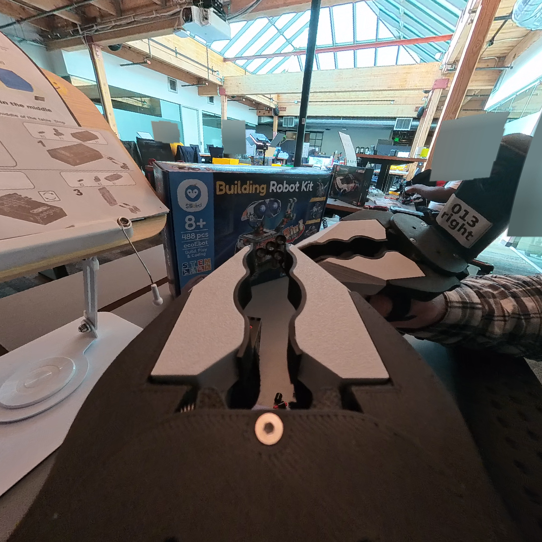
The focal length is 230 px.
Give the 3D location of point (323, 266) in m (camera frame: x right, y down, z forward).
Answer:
(0.034, -0.003, 0.149)

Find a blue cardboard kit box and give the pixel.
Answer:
(249,205)

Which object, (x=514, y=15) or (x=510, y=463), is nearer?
(x=510, y=463)

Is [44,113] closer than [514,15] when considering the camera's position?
Yes

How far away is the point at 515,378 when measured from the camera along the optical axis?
290mm

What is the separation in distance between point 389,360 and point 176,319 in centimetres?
7.1

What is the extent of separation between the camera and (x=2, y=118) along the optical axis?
20.9 centimetres

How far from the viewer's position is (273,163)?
4.09 m

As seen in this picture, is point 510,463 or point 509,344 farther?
point 509,344

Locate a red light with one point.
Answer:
(251, 327)

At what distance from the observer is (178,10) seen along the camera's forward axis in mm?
3760

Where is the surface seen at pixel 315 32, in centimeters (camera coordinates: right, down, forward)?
(24.0, -129.9, 123.7)

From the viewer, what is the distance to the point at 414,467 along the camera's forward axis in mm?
44

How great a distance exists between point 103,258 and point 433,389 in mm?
2556

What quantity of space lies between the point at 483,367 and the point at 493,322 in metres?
0.08

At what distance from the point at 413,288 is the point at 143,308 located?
0.40 metres

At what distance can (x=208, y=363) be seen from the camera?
0.218ft

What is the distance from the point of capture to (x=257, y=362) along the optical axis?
0.30 metres

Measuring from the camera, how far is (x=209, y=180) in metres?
0.32
